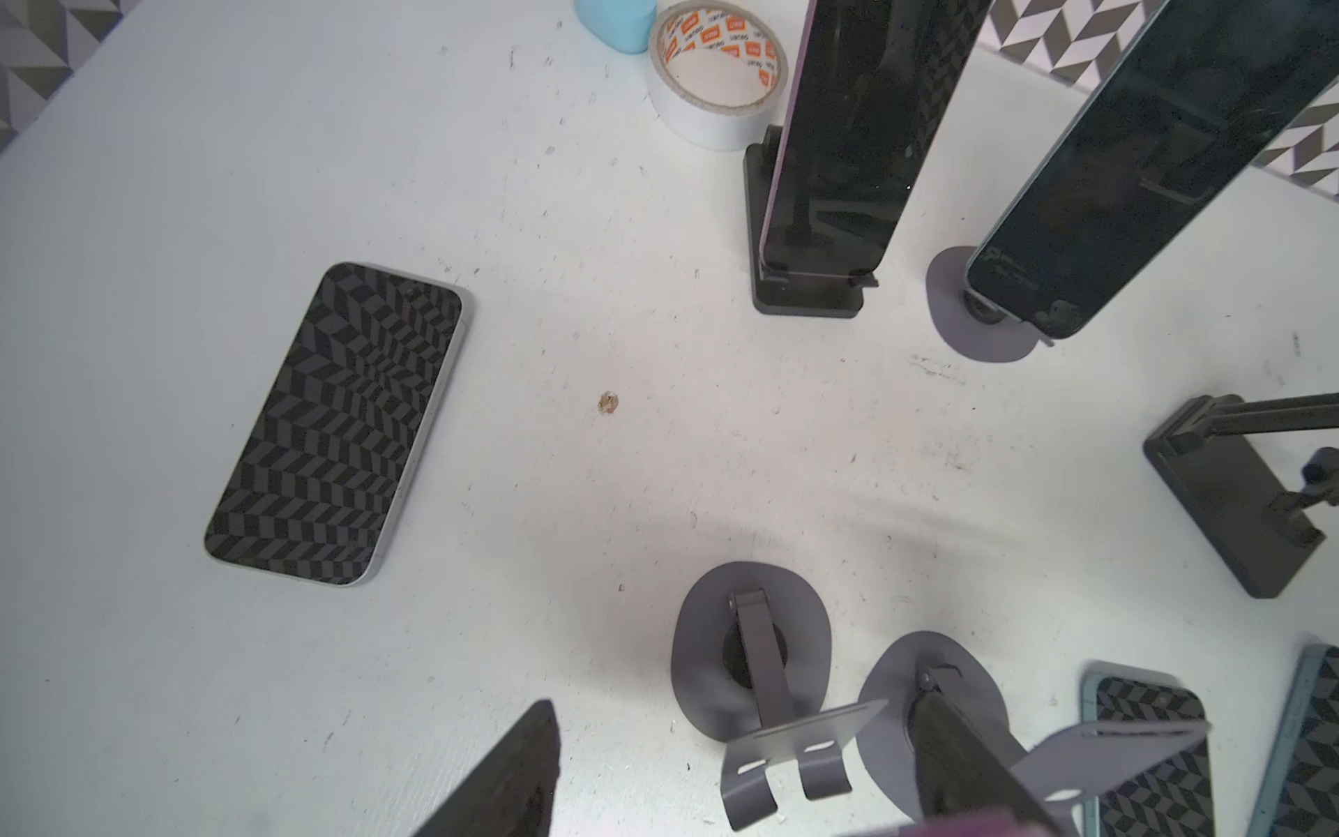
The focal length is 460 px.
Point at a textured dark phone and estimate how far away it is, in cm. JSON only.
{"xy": [1160, 803], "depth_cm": 25.0}
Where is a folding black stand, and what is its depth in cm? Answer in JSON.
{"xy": [1243, 510], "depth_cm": 30.6}
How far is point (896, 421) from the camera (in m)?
0.29
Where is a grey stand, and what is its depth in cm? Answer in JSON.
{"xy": [764, 608], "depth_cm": 22.9}
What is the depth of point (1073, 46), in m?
0.39
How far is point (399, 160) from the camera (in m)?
0.28
